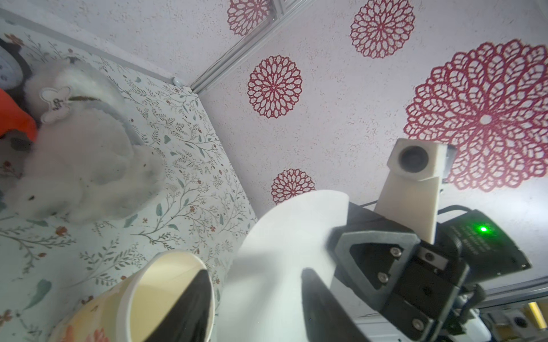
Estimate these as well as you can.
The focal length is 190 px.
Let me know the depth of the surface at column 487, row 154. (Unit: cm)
54.3cm or so.
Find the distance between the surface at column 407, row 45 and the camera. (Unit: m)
That's 0.568m.
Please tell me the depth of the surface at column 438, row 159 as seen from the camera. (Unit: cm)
I'd say 15.2cm.
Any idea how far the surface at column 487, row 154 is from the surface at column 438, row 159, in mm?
637mm
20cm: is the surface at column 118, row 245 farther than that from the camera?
Yep
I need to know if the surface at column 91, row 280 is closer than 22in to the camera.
Yep
